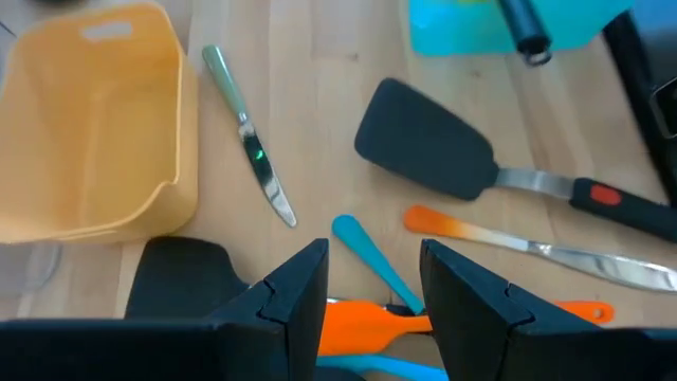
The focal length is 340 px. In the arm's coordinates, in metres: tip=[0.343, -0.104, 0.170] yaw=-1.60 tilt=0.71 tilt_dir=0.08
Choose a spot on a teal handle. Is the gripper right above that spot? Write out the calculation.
Teal handle: at (346, 228)
Spot straight below the gripper: (376, 296)
Offset right in the picture ≈ -0.024 m
Offset up in the picture ≈ 0.056 m
Picture right, in the arm's axes = (cos(yaw), sin(yaw)) = (cos(-1.60), sin(-1.60)) = (-0.029, -1.000)
Picture up, in the arm's axes = (-sin(yaw), cos(yaw)) = (1.000, -0.029)
Move = offset right * picture right + offset up * picture up = -0.024 * (-0.029, -1.000) + 0.056 * (1.000, -0.029) = (0.057, 0.022) m
Target = tip + move = (0.343, -0.104) + (0.057, 0.022) = (0.400, -0.082) m
Length of the move = sqrt(0.057^2 + 0.022^2) = 0.061 m
Lined up (within 0.02 m)? 0.061 >= 0.02, so no
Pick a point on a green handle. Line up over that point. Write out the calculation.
Green handle: at (213, 56)
Spot straight below the gripper: (376, 296)
Offset right in the picture ≈ -0.163 m
Offset up in the picture ≈ 0.244 m
Picture right, in the arm's axes = (cos(yaw), sin(yaw)) = (cos(-1.60), sin(-1.60)) = (-0.029, -1.000)
Picture up, in the arm's axes = (-sin(yaw), cos(yaw)) = (1.000, -0.029)
Move = offset right * picture right + offset up * picture up = -0.163 * (-0.029, -1.000) + 0.244 * (1.000, -0.029) = (0.249, 0.156) m
Target = tip + move = (0.343, -0.104) + (0.249, 0.156) = (0.592, 0.052) m
Length of the move = sqrt(0.249^2 + 0.156^2) = 0.294 m
Lined up already (within 0.02 m)? 0.294 >= 0.02, so no
